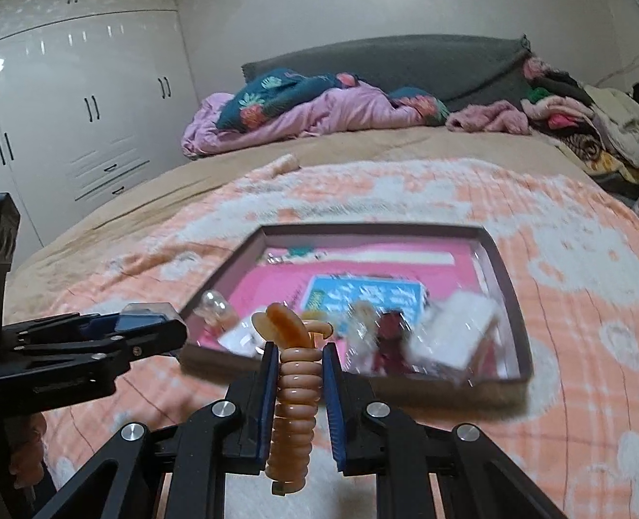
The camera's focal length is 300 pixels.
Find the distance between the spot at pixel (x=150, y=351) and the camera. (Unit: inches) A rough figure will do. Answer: That's 6in.
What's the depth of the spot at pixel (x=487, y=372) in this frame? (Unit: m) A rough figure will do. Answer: Maybe 0.20m.
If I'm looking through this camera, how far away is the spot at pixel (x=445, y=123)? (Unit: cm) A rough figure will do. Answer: I'd estimate 130cm.
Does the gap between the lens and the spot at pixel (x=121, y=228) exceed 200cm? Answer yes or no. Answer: No.
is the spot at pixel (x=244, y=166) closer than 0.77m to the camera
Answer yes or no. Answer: No.
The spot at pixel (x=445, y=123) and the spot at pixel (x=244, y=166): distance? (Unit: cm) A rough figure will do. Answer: About 100cm, straight-line.
